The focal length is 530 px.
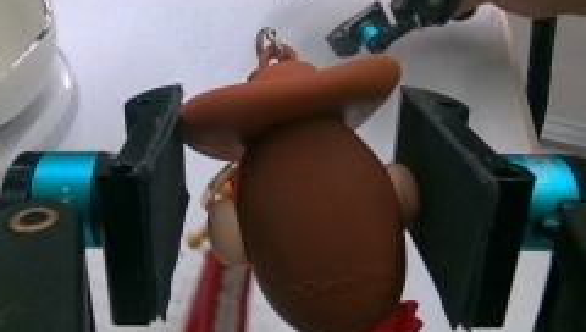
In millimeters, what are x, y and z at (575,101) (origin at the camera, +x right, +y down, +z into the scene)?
(696, -164, 1371)

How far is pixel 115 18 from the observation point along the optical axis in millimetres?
420

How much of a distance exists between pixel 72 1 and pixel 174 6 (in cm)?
9.1

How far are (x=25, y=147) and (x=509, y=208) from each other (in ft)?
0.958

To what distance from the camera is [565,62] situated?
147.7 centimetres

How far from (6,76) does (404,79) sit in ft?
0.886

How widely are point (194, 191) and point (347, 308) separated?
235 millimetres

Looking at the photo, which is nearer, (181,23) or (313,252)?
(313,252)

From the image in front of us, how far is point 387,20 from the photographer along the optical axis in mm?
353

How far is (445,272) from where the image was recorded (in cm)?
9.2

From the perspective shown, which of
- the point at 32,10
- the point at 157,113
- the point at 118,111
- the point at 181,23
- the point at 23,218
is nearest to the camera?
the point at 23,218

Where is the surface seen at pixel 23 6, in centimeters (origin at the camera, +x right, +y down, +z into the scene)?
(-17.0, -10.1, 31.1)

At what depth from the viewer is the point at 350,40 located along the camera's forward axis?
1.176 ft

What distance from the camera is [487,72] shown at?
0.413 metres

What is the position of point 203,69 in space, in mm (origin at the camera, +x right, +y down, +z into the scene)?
(-67, -72, 385)

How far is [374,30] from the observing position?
34.4 cm

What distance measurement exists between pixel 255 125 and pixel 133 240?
2.8 centimetres

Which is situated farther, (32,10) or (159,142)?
(32,10)

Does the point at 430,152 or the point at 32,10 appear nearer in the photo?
the point at 430,152

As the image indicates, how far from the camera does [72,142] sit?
1.067ft

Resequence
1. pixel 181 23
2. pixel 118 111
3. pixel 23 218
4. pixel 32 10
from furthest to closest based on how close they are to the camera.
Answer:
pixel 181 23
pixel 118 111
pixel 32 10
pixel 23 218

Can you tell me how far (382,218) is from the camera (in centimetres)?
8.9

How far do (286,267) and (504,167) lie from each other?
36mm
